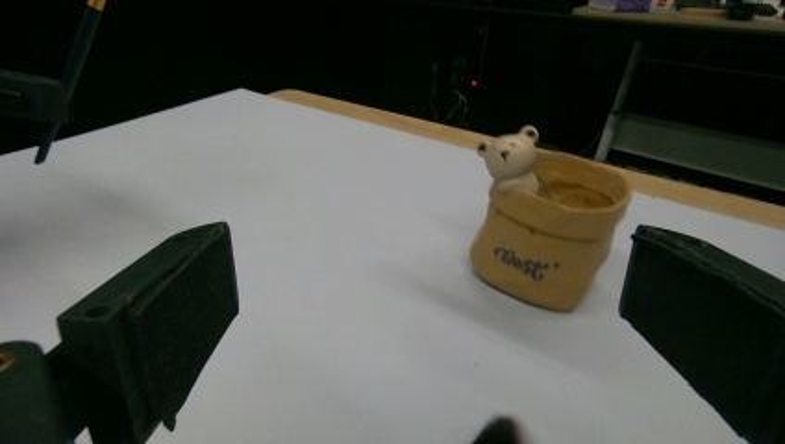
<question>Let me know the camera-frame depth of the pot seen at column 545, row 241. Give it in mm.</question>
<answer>Looks like 224 millimetres.</answer>
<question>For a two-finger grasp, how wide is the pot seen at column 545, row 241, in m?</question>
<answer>0.072 metres or so.</answer>
